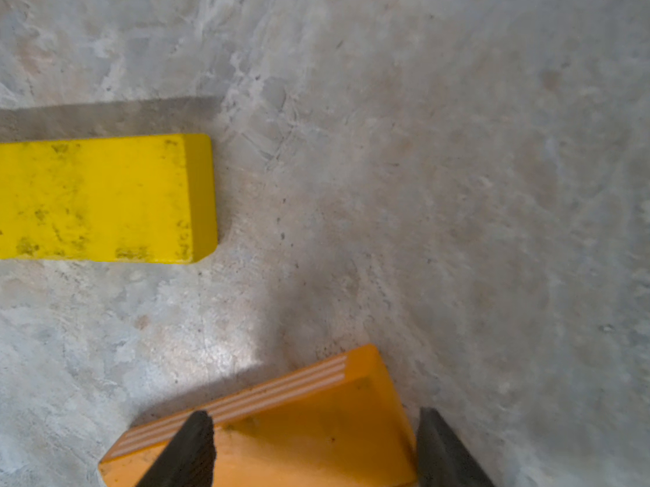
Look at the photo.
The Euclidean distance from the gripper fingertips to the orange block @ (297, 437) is 0.6 centimetres.
